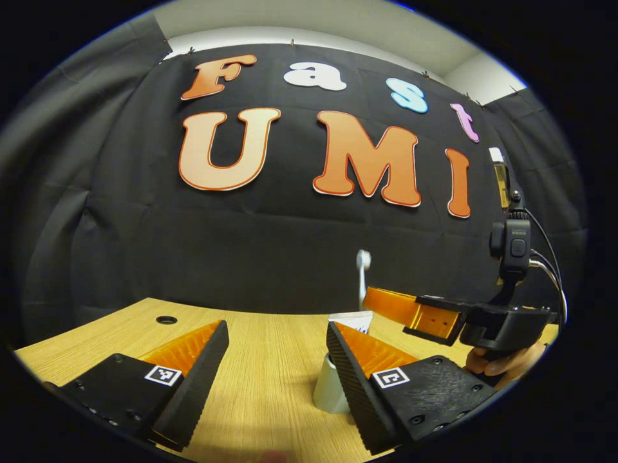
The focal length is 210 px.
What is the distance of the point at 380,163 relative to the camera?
0.629 metres

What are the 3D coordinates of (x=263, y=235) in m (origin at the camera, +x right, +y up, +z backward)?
(-0.129, -0.011, -0.579)

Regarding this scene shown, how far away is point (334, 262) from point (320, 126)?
1.655ft

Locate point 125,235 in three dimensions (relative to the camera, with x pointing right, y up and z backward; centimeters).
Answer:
(-59.5, -0.9, -47.6)

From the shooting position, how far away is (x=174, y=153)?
1.752ft

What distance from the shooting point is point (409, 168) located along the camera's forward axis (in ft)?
2.109

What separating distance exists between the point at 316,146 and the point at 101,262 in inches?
33.45

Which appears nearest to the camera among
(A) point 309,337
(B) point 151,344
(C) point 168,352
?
(C) point 168,352

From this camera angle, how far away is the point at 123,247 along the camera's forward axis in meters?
0.475

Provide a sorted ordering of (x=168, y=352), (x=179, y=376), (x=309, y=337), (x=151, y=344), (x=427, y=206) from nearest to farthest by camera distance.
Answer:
1. (x=179, y=376)
2. (x=168, y=352)
3. (x=151, y=344)
4. (x=309, y=337)
5. (x=427, y=206)

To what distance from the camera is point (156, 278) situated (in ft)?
1.708

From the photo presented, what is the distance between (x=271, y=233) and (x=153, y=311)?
448 mm

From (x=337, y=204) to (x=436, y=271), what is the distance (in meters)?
0.485

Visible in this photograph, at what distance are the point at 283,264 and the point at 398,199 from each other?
0.442m

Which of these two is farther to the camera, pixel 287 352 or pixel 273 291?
pixel 273 291

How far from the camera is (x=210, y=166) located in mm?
553

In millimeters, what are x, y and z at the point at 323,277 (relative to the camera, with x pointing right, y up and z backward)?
(46, -156, -607)

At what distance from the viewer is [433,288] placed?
2.177 ft

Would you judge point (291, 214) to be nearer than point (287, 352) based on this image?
No

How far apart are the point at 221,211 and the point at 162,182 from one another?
0.801 feet

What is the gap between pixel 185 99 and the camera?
526mm

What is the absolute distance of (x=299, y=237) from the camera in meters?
0.596
